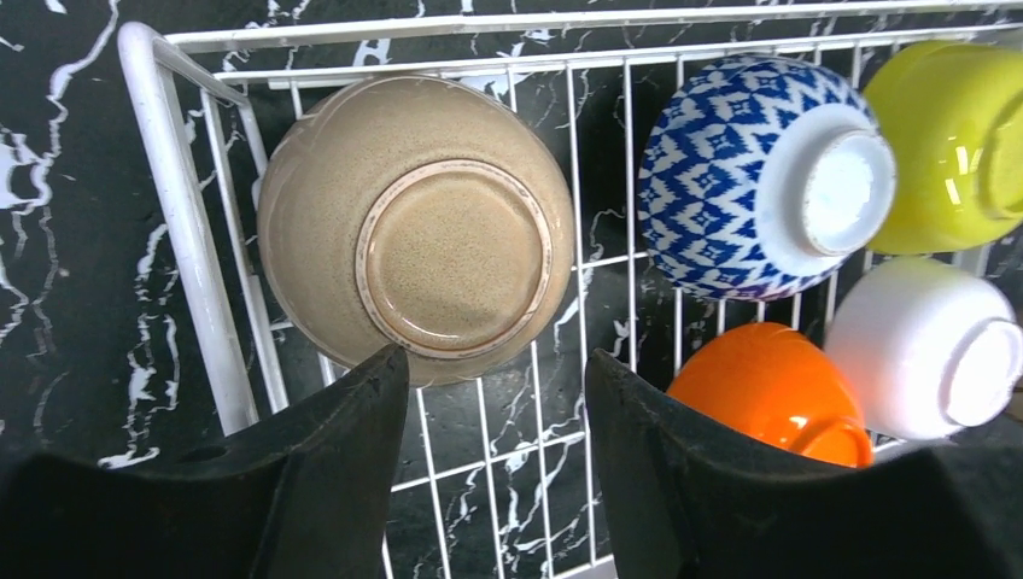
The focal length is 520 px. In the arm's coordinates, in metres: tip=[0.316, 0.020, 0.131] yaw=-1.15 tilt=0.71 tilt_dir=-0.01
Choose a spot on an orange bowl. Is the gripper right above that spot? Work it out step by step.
Orange bowl: at (758, 380)
Going straight down, the gripper lands at: (483, 345)
Error right in the picture ≈ 0.146 m
Error up in the picture ≈ -0.044 m
Picture right, in the arm's axes = (cos(yaw), sin(yaw)) = (cos(-1.15), sin(-1.15)) = (0.408, -0.913)
Picture up, in the arm's axes = (-sin(yaw), cos(yaw)) = (0.913, 0.408)
Move = error right * picture right + error up * picture up = 0.146 * (0.408, -0.913) + (-0.044) * (0.913, 0.408) = (0.019, -0.151) m
Goal = tip + move = (0.316, 0.020) + (0.019, -0.151) = (0.335, -0.131) m
Distance to move = sqrt(0.019^2 + (-0.151)^2) = 0.152 m
Lined up (within 0.02 m)? 0.152 >= 0.02, so no
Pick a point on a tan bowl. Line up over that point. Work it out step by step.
Tan bowl: at (416, 238)
Going straight down, the gripper lands at: (483, 345)
Error right in the picture ≈ -0.019 m
Error up in the picture ≈ 0.034 m
Picture right, in the arm's axes = (cos(yaw), sin(yaw)) = (cos(-1.15), sin(-1.15)) = (0.408, -0.913)
Picture up, in the arm's axes = (-sin(yaw), cos(yaw)) = (0.913, 0.408)
Move = error right * picture right + error up * picture up = -0.019 * (0.408, -0.913) + 0.034 * (0.913, 0.408) = (0.023, 0.031) m
Goal = tip + move = (0.316, 0.020) + (0.023, 0.031) = (0.339, 0.051) m
Distance to move = sqrt(0.023^2 + 0.031^2) = 0.039 m
Lined up to begin with (within 0.02 m)? 0.039 >= 0.02, so no
